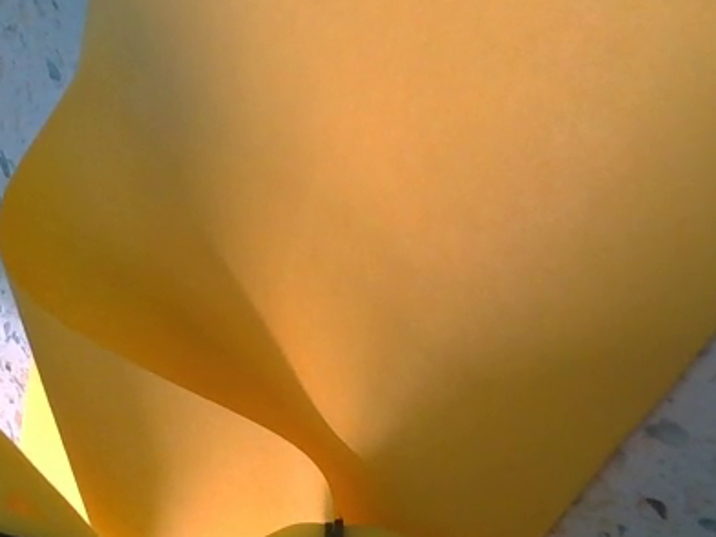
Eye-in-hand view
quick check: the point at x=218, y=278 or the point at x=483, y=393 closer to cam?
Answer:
the point at x=483, y=393
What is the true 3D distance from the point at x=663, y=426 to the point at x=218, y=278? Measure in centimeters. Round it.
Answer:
6 cm
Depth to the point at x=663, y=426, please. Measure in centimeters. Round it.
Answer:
7 cm
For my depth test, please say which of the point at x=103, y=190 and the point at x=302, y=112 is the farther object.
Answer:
the point at x=103, y=190
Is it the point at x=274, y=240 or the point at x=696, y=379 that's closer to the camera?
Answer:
the point at x=696, y=379
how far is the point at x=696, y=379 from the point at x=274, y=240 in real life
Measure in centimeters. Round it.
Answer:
5 cm
